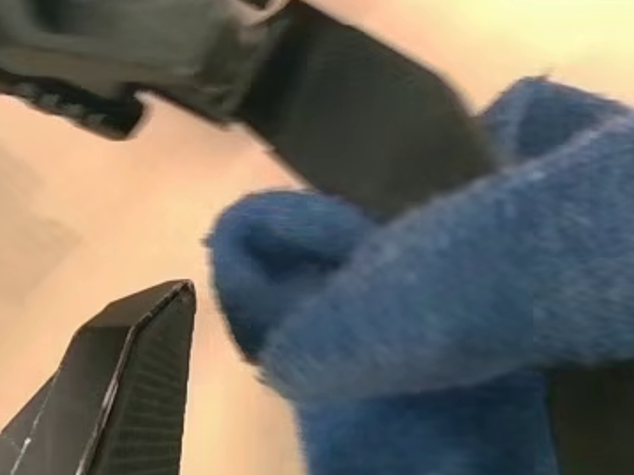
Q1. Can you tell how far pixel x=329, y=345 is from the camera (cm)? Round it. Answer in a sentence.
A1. From where the picture was taken, pixel x=329, y=345 is about 8 centimeters away.

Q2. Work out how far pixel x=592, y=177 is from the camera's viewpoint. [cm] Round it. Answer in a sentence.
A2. The distance from the camera to pixel x=592, y=177 is 7 centimeters.

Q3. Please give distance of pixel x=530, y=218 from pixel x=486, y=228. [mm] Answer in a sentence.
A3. The Euclidean distance from pixel x=530, y=218 to pixel x=486, y=228 measures 4 millimeters.

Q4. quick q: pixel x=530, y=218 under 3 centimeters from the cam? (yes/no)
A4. no

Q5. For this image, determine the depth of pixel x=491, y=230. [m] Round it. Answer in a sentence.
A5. Relative to the camera, pixel x=491, y=230 sits at a depth of 0.07 meters.

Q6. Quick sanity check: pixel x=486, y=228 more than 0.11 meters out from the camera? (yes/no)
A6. no

